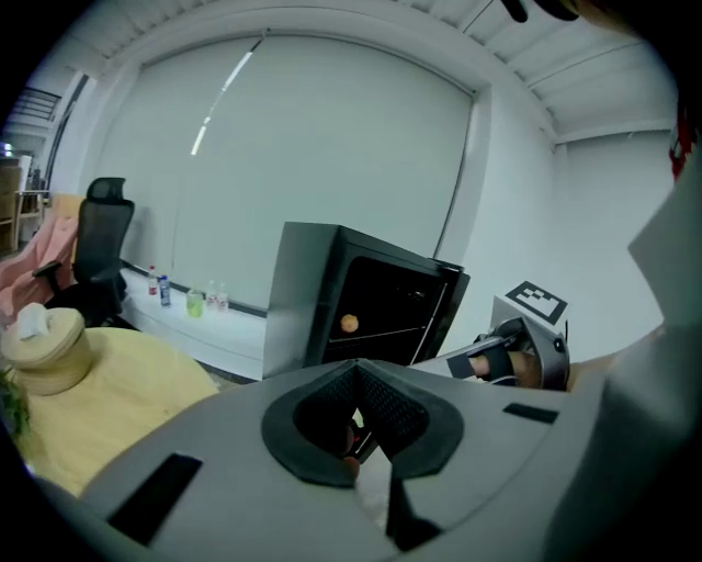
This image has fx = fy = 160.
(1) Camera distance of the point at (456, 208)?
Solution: approximately 96.4 centimeters
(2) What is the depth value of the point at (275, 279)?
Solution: approximately 47.9 centimeters
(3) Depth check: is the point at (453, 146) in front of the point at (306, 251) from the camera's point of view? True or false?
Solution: false
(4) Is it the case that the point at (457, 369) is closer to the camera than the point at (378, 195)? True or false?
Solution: true
